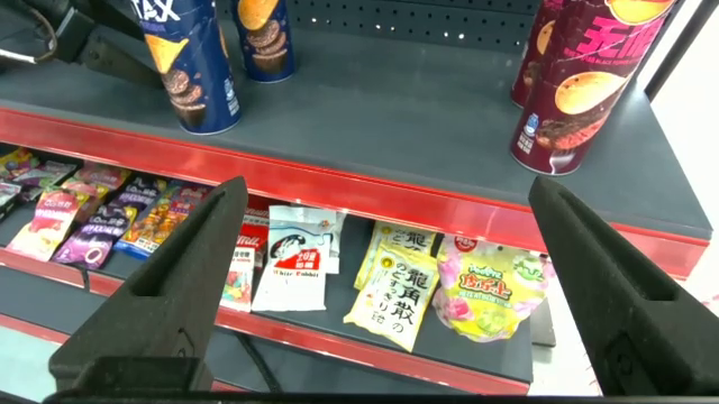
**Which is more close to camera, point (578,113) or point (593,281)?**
point (593,281)

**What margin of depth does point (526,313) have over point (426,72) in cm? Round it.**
10 cm

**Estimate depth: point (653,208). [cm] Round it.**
31 cm

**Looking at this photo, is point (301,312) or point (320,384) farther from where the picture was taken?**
point (320,384)

